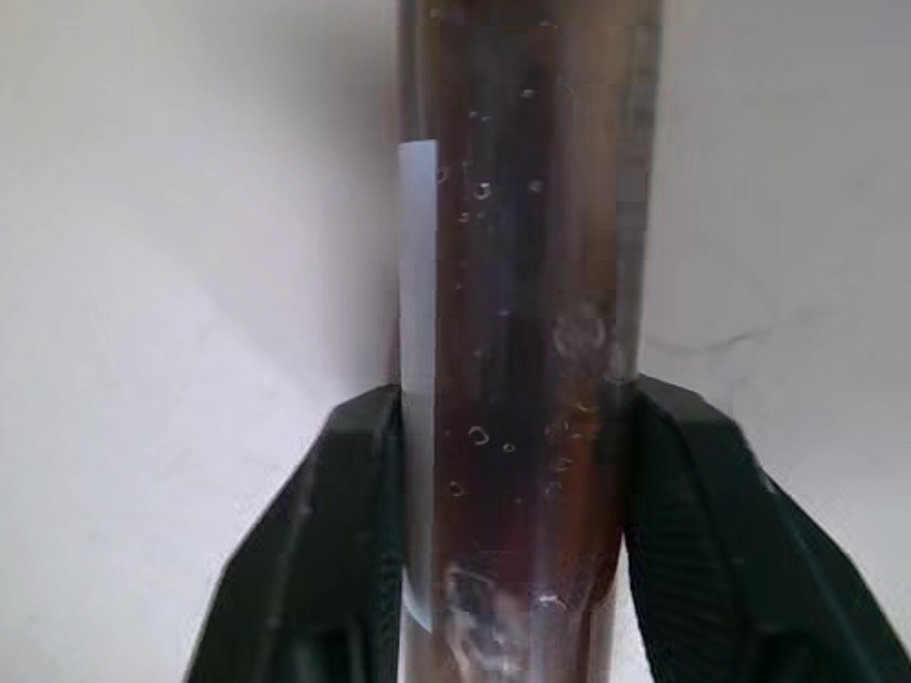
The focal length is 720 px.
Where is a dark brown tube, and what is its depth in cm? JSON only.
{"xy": [532, 32], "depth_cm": 6.5}
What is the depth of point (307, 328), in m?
0.106
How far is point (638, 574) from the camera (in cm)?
8.5
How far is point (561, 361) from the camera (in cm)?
7.3
